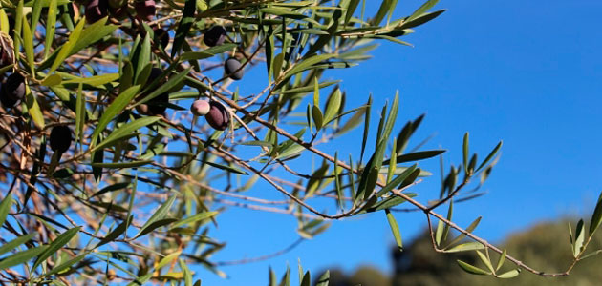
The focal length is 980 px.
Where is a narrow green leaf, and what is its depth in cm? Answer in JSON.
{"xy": [366, 127], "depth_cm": 69.0}
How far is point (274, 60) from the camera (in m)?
0.708
